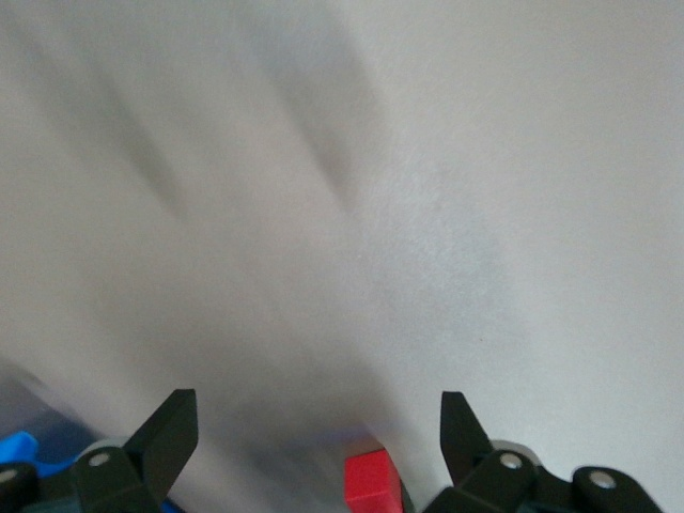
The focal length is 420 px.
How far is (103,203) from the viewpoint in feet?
0.721

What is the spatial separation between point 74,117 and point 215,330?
0.137m

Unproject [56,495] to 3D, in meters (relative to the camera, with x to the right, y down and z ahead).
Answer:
(-0.070, 0.057, 0.100)

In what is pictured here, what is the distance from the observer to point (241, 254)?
0.766ft

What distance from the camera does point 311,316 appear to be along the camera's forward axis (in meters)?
0.252

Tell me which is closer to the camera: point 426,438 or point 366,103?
point 366,103

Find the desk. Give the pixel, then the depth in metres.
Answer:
(460, 191), 0.214 metres

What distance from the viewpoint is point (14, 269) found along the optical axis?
0.775 feet

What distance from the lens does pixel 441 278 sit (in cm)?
23.8

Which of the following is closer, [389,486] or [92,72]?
[92,72]

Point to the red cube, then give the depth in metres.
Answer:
(373, 479), 0.284 metres

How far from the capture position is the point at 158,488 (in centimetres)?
12.1

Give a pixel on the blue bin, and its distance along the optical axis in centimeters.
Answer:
(27, 449), 24.6 centimeters

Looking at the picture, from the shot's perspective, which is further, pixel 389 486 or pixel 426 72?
pixel 389 486

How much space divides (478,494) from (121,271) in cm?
22.2

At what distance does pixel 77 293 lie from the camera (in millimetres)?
244

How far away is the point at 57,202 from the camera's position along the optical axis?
0.219m

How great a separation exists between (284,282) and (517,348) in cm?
15.1

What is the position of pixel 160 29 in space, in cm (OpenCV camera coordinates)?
(-8.3, -10.4, 18.4)

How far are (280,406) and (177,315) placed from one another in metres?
0.093
